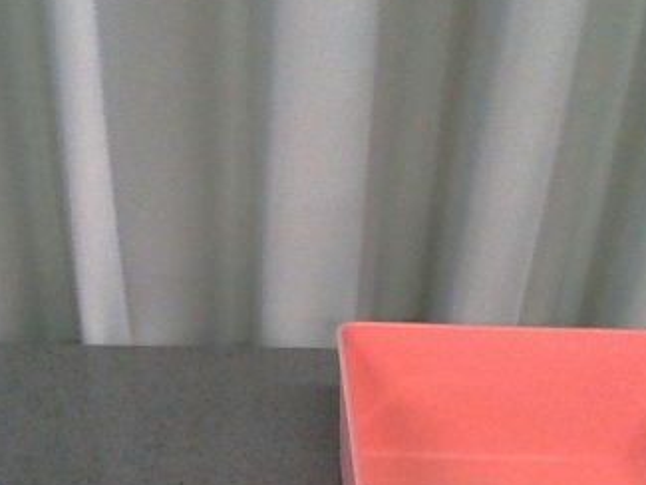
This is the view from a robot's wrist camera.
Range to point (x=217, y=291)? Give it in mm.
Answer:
The camera sees point (x=217, y=291) at a depth of 721 millimeters.
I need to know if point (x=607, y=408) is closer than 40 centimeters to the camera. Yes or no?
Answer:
no
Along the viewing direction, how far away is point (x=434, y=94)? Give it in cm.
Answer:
The estimated depth of point (x=434, y=94) from the camera is 66.9 centimeters.
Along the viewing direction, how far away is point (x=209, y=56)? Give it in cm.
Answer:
In this image, the depth of point (x=209, y=56) is roughly 62.9 centimeters.
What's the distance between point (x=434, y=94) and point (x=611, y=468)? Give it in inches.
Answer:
The distance separating point (x=434, y=94) and point (x=611, y=468) is roughly 12.5 inches.
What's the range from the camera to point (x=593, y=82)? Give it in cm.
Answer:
Along the camera's viewing axis, point (x=593, y=82) is 64.8 centimeters out.
